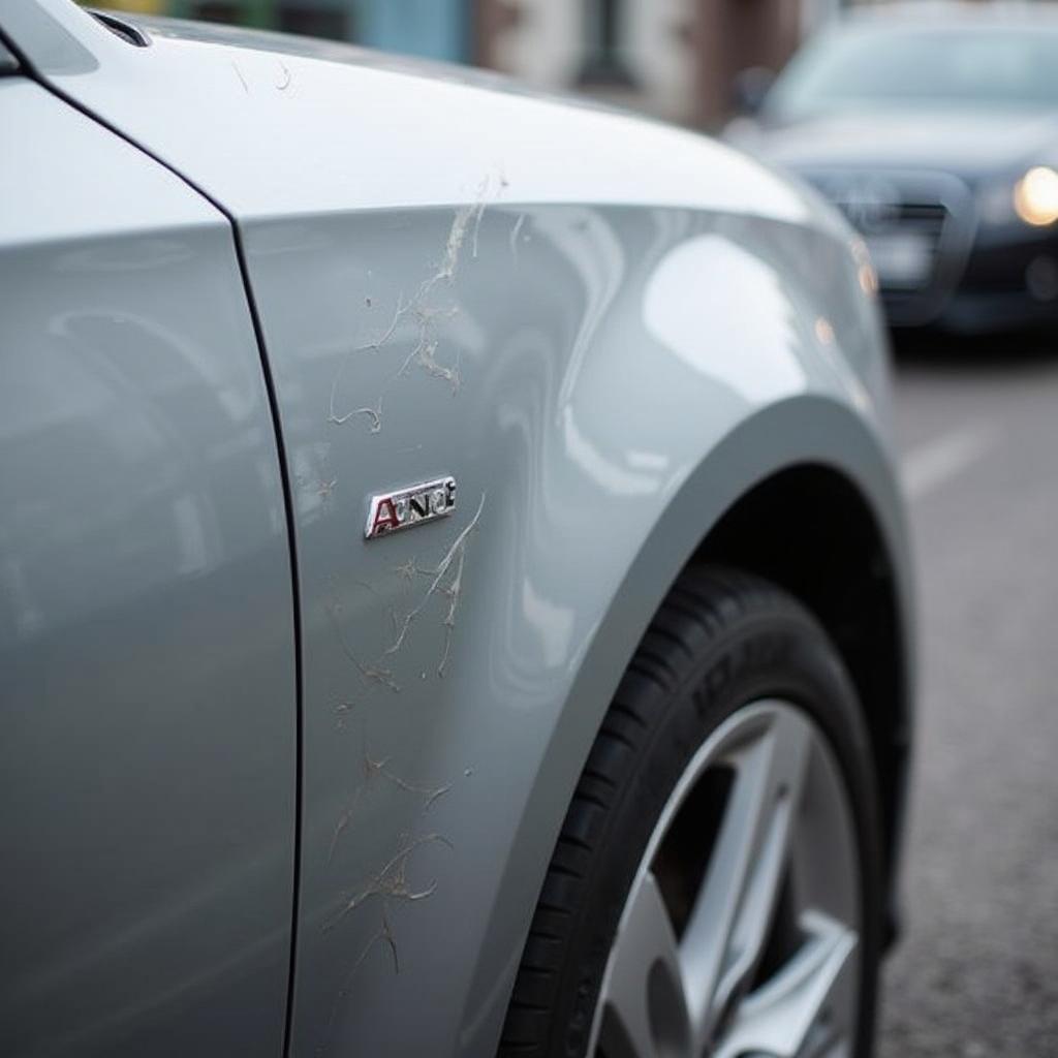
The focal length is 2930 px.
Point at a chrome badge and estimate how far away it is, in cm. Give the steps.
Location: (410, 507)
Opposite edges: (364, 529), (455, 490)
Span in the image = sqrt((455 - 364)^2 + (529 - 490)^2) = 99 px
Physical span: about 7.0 cm
Distance from the camera = focal length * physical span / span in the image = 2930 * 7.0 / 99 = 207.2 cm
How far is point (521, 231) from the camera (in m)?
2.234
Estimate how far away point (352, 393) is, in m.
2.049
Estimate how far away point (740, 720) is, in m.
2.459
